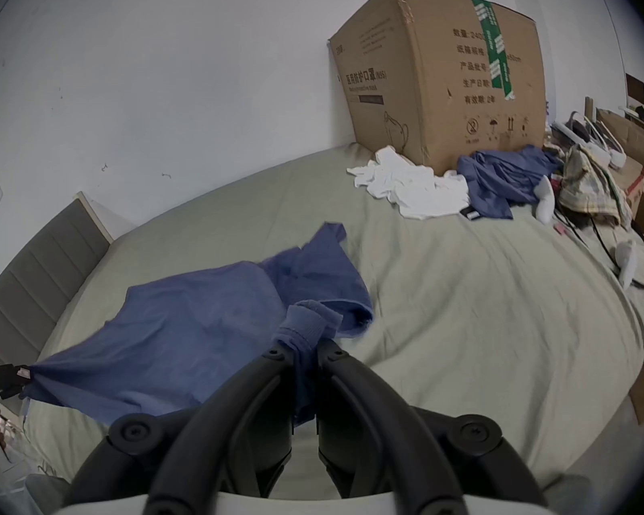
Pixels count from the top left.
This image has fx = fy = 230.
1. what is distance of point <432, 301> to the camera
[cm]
29.2
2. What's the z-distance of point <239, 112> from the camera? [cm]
82.0
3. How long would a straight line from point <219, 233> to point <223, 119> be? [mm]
600
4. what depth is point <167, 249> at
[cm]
62.8
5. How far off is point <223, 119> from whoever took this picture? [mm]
820
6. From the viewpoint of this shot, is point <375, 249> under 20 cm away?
No
